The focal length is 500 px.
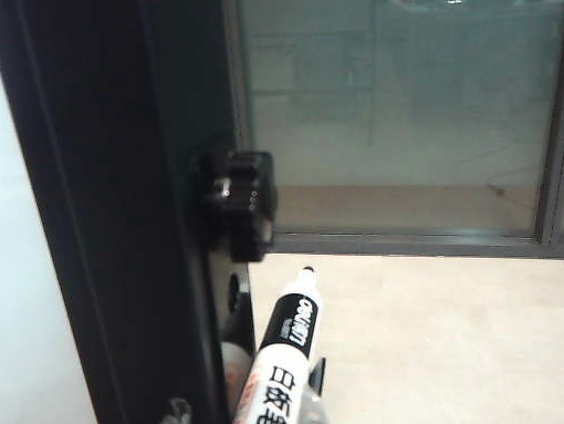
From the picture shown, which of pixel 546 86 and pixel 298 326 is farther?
pixel 546 86

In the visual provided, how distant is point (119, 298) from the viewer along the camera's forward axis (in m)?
0.094

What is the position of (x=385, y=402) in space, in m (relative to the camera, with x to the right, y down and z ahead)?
(0.250, 0.460, 1.203)

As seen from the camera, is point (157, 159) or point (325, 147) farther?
point (325, 147)

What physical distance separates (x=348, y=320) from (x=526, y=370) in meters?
0.491

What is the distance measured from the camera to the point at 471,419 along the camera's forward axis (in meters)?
1.142

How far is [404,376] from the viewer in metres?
1.279

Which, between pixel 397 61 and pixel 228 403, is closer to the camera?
pixel 228 403

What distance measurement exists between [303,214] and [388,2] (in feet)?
2.499

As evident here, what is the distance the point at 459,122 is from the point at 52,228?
1729 mm

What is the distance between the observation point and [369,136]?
1.729 meters

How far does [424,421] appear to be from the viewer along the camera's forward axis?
1.147 meters

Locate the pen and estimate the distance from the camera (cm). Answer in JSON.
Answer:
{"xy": [283, 369], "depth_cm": 12.2}

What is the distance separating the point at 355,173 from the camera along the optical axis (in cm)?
178.8

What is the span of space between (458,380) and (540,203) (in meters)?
0.799

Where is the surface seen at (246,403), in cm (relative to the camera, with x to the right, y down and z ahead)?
(-0.8, 4.3, 11.2)

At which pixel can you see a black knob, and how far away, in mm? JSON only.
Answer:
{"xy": [237, 203], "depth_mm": 92}

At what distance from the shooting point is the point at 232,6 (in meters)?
1.600

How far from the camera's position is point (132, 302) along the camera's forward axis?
0.094 m
